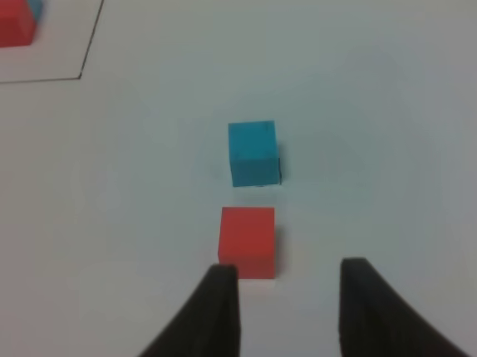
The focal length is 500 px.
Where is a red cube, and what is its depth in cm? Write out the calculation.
Position in the image: (246, 242)
Opposite edges: (246, 207), (246, 278)
Span in the image = 278 - 207 = 71 px
Physical span: about 5.4 cm
Distance from the camera = focal length * physical span / span in the image = 500 * 5.4 / 71 = 38.0 cm
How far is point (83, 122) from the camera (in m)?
0.49
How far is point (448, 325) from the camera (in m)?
0.36
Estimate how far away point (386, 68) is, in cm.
53.3
